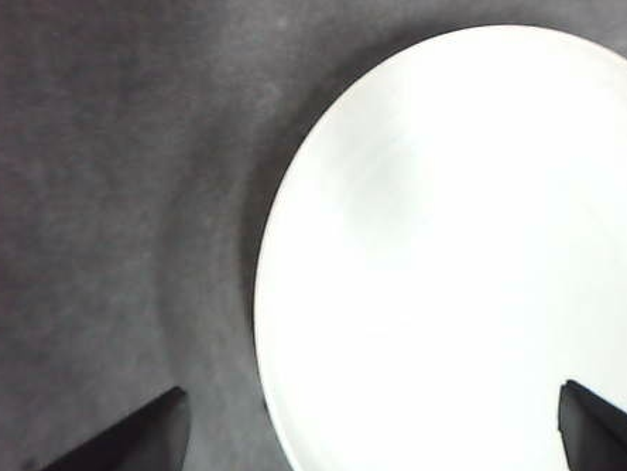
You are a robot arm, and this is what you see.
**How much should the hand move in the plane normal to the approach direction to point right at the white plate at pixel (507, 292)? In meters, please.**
The alignment correction needed for the white plate at pixel (507, 292) in gripper coordinates is 0.050 m right and 0.032 m down.

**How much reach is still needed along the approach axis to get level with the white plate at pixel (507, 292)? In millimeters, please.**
123 mm in the pointing direction.

